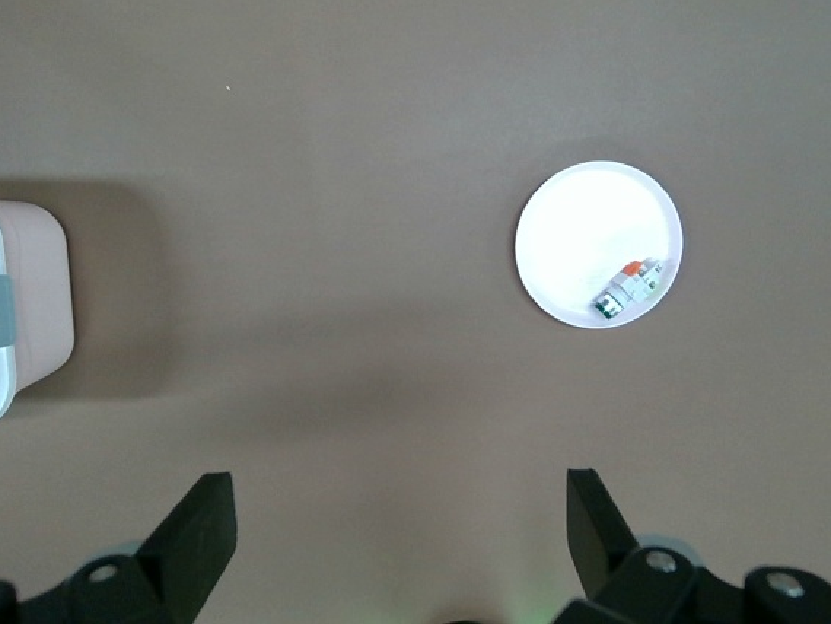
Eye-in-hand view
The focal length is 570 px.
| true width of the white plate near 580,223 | 7.4in. |
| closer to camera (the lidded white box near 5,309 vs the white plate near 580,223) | The lidded white box. |
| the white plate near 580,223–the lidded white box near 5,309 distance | 22.3in. |
